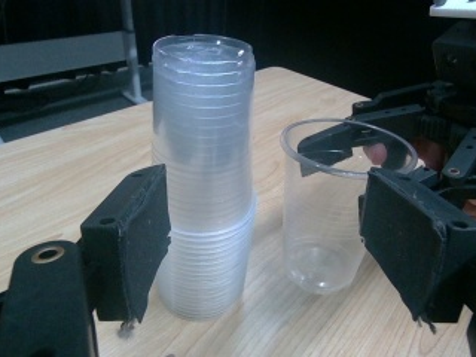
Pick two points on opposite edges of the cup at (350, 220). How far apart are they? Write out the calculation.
Actual size ≈ 10.2 cm
Opposite edges: (349, 120), (351, 281)
Apparent size = √((351 − 349)² + (281 − 120)²) = 161 px
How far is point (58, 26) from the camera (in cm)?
175.6
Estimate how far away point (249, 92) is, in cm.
16.4
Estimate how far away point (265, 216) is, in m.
0.335
